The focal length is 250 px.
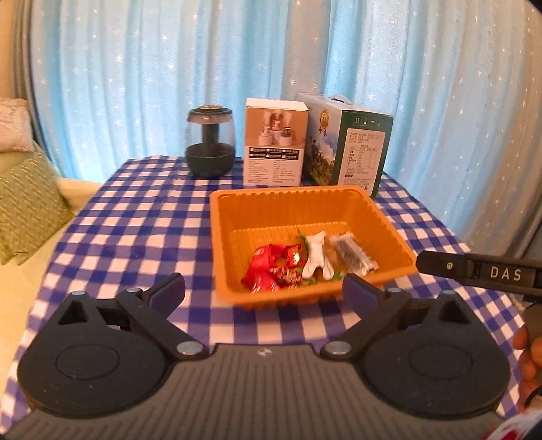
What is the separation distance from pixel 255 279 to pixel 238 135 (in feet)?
1.95

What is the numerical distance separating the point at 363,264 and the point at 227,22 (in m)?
0.78

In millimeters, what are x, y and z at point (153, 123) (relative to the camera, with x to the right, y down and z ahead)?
(-428, -350, 868)

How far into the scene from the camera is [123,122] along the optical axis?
2.814 feet

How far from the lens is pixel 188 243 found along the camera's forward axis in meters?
0.40

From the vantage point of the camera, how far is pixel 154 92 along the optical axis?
794mm

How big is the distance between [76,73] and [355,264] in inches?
49.68

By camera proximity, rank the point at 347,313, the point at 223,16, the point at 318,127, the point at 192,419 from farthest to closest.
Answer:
the point at 223,16 > the point at 318,127 > the point at 347,313 > the point at 192,419

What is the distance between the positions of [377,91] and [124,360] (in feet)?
2.77

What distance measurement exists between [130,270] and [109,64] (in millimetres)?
854

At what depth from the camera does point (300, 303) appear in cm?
31.9

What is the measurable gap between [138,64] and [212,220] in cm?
78.6

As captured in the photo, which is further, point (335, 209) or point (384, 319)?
point (335, 209)

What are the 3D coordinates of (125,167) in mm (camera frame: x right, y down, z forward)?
(-400, -135, 642)

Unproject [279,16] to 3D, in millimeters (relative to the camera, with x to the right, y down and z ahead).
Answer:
(52, -655, 649)

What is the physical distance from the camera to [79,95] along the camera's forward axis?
0.82m

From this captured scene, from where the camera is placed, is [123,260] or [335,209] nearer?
[123,260]

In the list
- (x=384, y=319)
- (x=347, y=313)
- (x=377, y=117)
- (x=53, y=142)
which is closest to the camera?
(x=384, y=319)

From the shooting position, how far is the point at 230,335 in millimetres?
274

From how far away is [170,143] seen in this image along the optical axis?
0.91 meters

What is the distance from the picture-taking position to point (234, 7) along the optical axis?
59.2 centimetres

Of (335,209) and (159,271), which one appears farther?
(335,209)

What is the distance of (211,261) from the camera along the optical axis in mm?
375
